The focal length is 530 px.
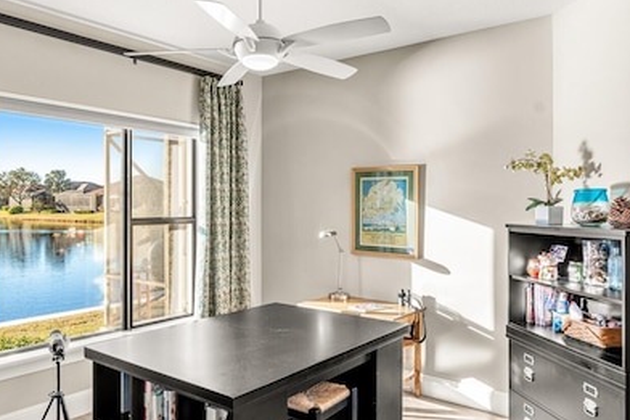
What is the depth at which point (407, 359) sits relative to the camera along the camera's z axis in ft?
13.6

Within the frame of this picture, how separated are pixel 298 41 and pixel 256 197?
277 cm

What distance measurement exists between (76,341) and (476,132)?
3175 millimetres

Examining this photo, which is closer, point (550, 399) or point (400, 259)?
point (550, 399)

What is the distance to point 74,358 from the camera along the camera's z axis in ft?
11.5

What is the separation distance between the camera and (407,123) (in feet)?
13.5

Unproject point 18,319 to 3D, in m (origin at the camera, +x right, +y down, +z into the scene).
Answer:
(-2.04, 0.75, 3.46)

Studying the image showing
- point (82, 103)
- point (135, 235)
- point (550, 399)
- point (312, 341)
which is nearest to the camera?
point (312, 341)

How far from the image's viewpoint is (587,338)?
107 inches

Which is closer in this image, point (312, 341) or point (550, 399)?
point (312, 341)

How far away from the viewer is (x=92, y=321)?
3902 mm

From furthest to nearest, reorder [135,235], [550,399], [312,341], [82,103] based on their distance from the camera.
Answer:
[135,235] → [82,103] → [550,399] → [312,341]

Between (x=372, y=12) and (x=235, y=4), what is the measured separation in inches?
34.0

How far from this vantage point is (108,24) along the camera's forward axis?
3.43 m

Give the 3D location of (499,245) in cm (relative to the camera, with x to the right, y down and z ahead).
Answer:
(122, 24, 368)

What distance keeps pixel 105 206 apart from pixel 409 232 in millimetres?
2330

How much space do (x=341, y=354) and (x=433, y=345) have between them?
2107mm

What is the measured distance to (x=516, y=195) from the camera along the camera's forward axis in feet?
11.8

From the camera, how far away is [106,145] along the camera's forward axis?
12.8 feet

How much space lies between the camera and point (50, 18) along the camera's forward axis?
321cm

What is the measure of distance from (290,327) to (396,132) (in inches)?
86.6

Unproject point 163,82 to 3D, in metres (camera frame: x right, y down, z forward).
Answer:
(-1.18, -0.98, 3.99)
